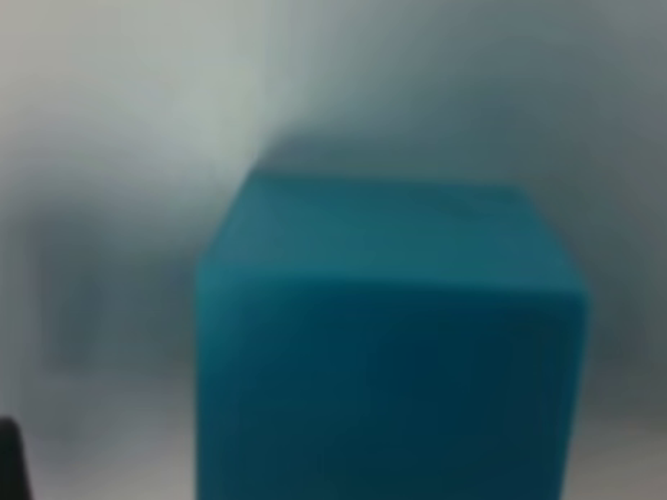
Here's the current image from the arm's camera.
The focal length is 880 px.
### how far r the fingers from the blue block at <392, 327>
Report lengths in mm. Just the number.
32

